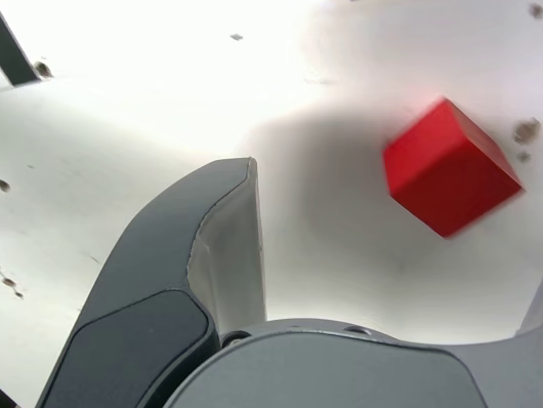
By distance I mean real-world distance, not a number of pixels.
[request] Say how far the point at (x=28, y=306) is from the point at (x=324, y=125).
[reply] 32.5 centimeters.
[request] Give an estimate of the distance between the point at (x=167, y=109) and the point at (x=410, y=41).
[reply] 12.6 centimeters.
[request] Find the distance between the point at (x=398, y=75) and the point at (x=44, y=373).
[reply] 47.9 centimeters.
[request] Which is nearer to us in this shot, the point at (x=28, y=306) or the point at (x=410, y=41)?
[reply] The point at (x=410, y=41).
